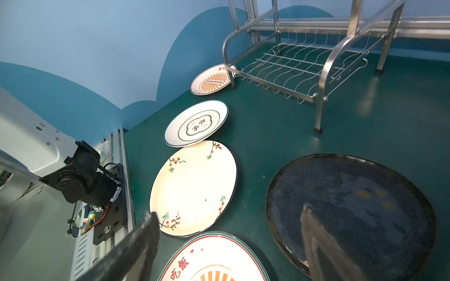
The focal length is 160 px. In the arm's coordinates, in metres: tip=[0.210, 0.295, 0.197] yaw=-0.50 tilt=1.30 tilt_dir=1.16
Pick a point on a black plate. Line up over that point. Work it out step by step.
Black plate: at (353, 206)
Where the gripper would land: (265, 267)
Offset right in the picture ≈ 0.134 m
Offset up in the picture ≈ 0.056 m
Picture right, in the arm's axes = (cos(yaw), sin(yaw)) = (cos(-0.50), sin(-0.50)) = (0.878, -0.479)
Picture up, in the arm's axes = (-sin(yaw), cos(yaw)) = (0.479, 0.878)
Move = offset right × picture right + offset up × picture up = 0.134 × (0.878, -0.479) + 0.056 × (0.479, 0.878) = (0.144, -0.015) m
Target = tip + move = (0.210, 0.295) + (0.144, -0.015) = (0.354, 0.280) m
Length of the move = √(0.144² + (-0.015)²) = 0.145 m
Lined up before moving (within 0.02 m)? 0.145 ≥ 0.02, so no
